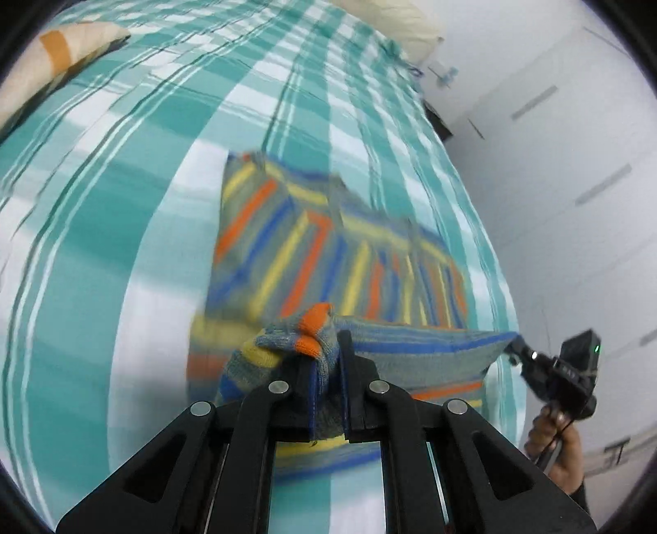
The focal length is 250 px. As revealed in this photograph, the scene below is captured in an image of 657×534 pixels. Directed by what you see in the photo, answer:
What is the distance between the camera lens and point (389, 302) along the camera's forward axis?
10.45 inches

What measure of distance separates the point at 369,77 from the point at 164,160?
92.4 centimetres

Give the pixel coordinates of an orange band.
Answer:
[53,61]

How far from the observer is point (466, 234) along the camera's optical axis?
50.4cm

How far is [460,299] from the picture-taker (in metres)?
0.37

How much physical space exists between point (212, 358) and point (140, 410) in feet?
0.22

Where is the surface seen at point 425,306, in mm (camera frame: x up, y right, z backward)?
(-40, 124, -300)

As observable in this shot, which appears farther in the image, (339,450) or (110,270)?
(339,450)

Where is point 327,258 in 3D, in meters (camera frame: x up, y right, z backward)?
(0.015, 0.001, -0.246)

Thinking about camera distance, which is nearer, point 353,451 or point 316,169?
point 353,451

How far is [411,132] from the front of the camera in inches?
25.26

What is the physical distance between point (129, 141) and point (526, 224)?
1596 millimetres

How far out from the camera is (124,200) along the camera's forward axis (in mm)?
149

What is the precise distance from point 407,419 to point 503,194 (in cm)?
167.0

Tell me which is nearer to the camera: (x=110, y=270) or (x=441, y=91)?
(x=110, y=270)

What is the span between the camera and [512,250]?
3.723 ft

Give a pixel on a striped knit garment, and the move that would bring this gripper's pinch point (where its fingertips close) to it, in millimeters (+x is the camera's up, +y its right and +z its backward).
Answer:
(329, 254), offset (53, 3, -118)

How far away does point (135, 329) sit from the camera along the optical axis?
0.13 metres

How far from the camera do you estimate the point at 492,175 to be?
1304 mm
